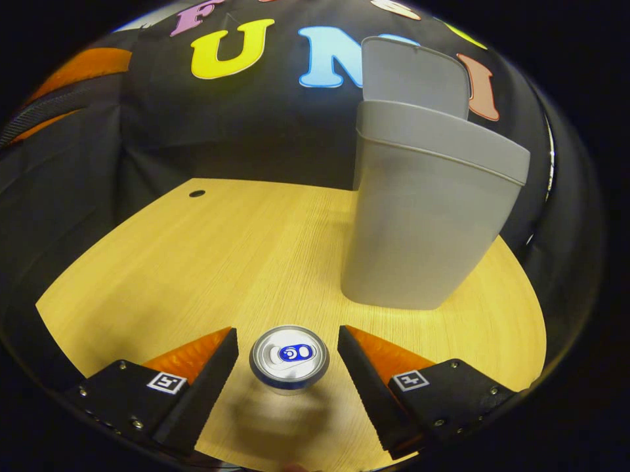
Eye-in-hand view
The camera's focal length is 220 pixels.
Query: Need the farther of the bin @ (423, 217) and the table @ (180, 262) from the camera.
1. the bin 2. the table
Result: 2
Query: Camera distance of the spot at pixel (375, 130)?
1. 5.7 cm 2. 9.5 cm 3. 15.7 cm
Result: 3
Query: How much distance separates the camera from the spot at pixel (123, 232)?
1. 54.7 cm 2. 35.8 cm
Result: 2
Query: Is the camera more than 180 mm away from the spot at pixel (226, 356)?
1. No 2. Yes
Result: 1
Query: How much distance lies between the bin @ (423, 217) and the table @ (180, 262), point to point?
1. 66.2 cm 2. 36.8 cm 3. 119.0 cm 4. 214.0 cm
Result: 2
